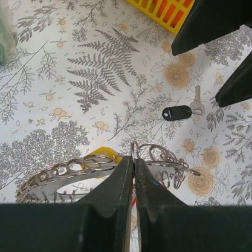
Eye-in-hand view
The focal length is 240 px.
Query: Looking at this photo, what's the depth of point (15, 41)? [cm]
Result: 35.1 centimeters
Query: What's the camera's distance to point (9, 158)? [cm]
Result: 29.6 centimeters
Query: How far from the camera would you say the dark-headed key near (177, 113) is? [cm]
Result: 36.1 centimeters
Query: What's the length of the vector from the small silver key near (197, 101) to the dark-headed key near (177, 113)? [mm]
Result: 45 millimeters
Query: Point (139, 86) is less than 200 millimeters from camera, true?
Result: no
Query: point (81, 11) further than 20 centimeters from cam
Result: yes
